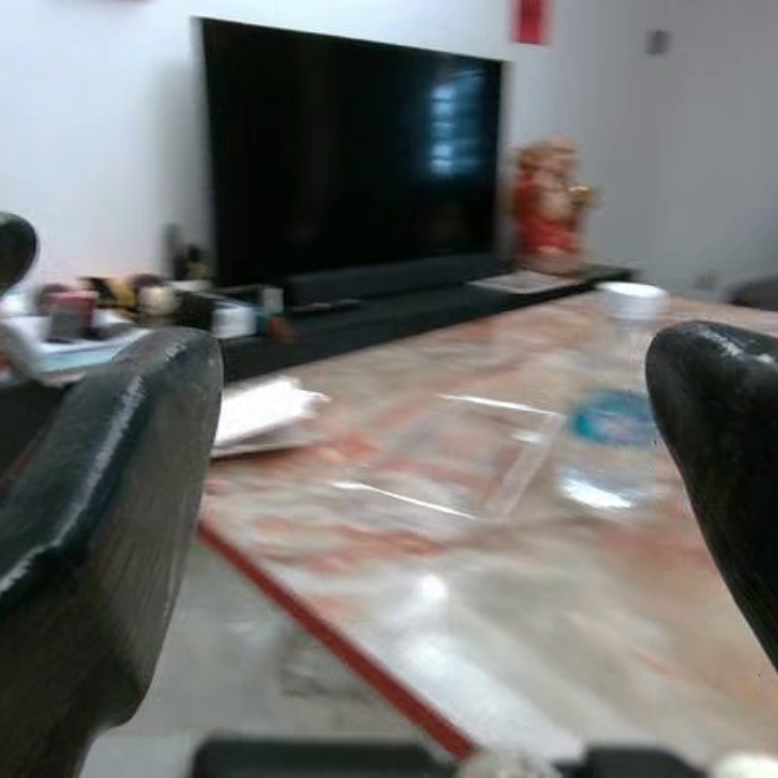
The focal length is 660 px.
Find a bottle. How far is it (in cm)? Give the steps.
Position in the image: (613, 406)
Opposite edges: (607, 517), (615, 283)
Apparent span = √((615 - 607)² + (517 - 283)²) = 234 px
Physical span ≈ 14.1 cm
Depth = focal length × physical span / apparent span = 660 × 14.1 / 234 = 39.8 cm
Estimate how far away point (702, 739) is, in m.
0.247
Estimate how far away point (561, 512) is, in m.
0.401
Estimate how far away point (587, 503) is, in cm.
40.4
